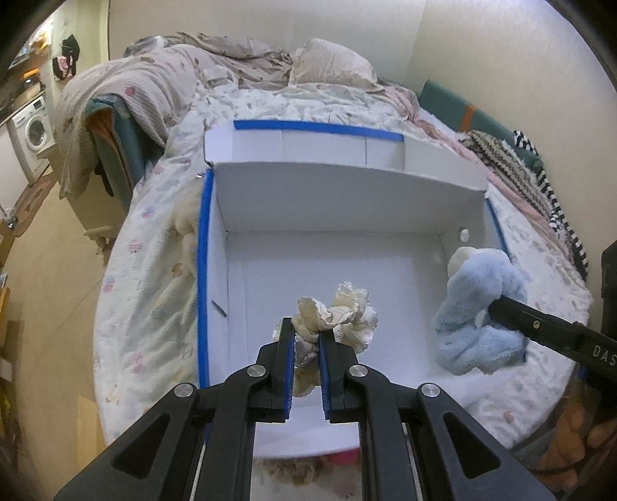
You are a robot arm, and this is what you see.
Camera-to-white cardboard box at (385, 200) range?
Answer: Roughly 10.0in.
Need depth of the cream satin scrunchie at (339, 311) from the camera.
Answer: Roughly 4.2in.
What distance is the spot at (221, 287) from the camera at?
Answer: Roughly 8.9in.
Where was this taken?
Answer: It was taken in a lived-in room, over a bed or similar surface covered with floral bedding.
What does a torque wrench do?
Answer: It tightens a bolt or nut to a set amount of turning force.
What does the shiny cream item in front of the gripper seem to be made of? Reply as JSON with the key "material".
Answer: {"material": "satin-like fabric"}
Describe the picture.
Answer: A black gripper reaches over a white box holding a shiny cream piece of fabric, while a hand in the lower right holds a black tool gripping a fluffy pale blue item.
